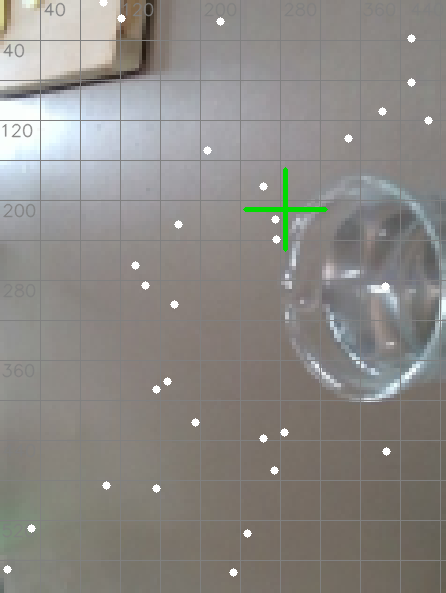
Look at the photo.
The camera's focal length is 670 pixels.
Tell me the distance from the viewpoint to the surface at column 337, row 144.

9 inches

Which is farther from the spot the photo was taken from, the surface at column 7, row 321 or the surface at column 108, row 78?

The surface at column 7, row 321

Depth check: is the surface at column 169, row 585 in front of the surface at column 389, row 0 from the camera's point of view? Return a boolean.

False

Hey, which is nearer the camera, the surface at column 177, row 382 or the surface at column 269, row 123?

The surface at column 269, row 123

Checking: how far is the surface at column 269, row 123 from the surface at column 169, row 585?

9 inches

